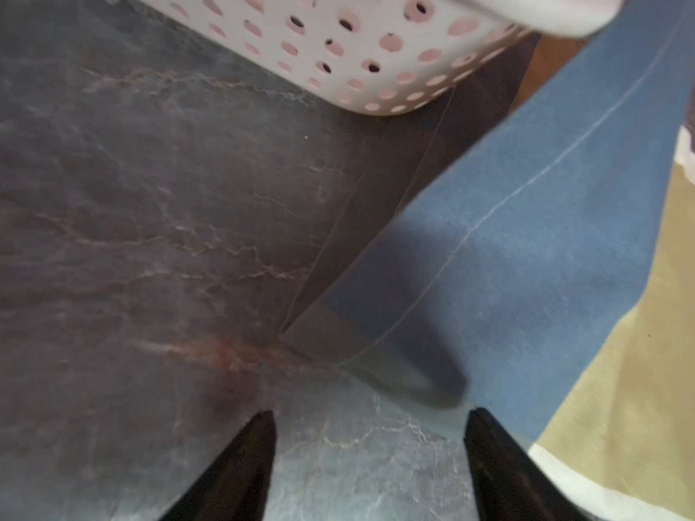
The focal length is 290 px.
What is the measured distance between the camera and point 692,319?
0.479 feet

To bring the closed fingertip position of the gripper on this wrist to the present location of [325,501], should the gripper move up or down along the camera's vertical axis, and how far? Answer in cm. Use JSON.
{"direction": "down", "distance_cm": 3.8}

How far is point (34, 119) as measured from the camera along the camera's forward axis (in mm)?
101

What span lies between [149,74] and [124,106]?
0.57 inches

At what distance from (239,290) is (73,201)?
0.057 meters

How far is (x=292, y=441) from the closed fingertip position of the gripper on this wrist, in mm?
37

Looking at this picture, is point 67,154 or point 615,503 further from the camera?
point 615,503

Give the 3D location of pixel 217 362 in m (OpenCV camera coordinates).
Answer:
(-0.046, 0.034, 0.109)

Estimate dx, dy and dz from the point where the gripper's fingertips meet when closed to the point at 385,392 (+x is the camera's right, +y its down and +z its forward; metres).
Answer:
(0.008, 0.003, 0.028)

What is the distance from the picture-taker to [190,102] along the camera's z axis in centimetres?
11.4

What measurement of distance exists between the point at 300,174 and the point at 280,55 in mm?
39

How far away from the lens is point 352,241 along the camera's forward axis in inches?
4.97

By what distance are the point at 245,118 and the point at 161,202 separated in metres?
0.043

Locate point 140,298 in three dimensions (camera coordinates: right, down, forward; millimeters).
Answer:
(-69, 12, 104)

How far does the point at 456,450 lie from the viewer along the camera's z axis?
13.2 centimetres

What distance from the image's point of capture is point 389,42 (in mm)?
76

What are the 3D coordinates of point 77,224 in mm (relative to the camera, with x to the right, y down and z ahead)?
(-86, -11, 102)

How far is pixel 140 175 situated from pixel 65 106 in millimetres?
29

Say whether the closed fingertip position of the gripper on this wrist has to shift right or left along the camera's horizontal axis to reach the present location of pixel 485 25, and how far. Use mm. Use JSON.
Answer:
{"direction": "right", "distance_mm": 23}

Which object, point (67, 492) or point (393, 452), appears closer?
point (67, 492)

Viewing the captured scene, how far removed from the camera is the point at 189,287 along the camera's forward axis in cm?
10.9

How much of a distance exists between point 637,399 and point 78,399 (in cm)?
22.2

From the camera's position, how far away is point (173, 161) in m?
0.111

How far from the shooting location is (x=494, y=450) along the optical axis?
2.83 inches
